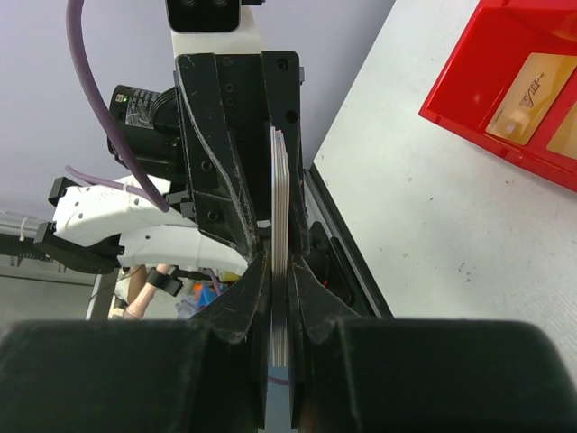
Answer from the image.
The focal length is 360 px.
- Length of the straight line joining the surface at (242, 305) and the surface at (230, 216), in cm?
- 10.6 cm
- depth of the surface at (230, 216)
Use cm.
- 19.0 cm
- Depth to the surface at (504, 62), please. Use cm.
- 35.9 cm
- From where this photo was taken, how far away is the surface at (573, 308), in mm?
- 282 mm
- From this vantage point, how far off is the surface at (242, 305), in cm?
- 8.8 cm
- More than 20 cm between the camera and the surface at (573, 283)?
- yes
